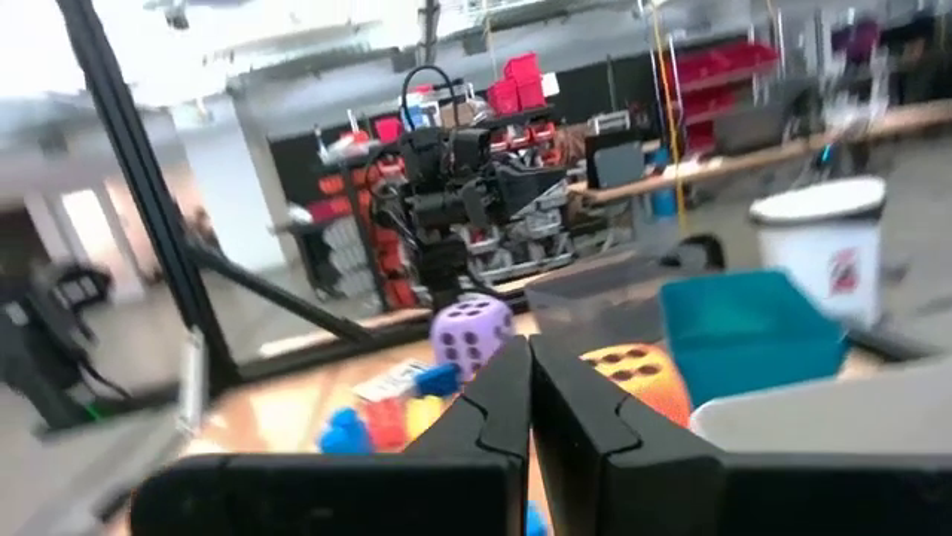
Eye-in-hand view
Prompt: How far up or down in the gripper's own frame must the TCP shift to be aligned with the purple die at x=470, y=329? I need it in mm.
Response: 198 millimeters down

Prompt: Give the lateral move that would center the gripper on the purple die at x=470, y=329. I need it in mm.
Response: 20 millimeters left

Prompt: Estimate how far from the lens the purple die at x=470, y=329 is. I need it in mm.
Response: about 544 millimeters

